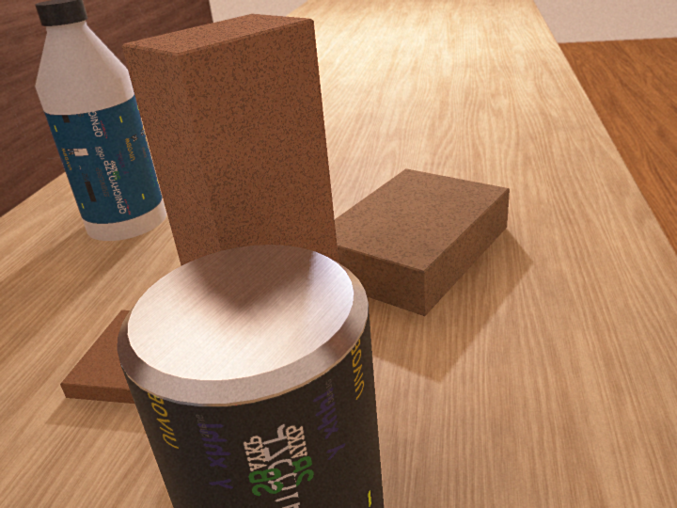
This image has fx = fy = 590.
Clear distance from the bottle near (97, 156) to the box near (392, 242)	15.8 cm
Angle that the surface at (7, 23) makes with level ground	90 degrees
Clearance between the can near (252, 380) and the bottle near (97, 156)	25.3 cm
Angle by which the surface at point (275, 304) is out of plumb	90 degrees
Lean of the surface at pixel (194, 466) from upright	0 degrees
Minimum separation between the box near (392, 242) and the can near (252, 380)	10.8 cm
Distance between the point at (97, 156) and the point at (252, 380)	32.6 cm
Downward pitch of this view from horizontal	31 degrees
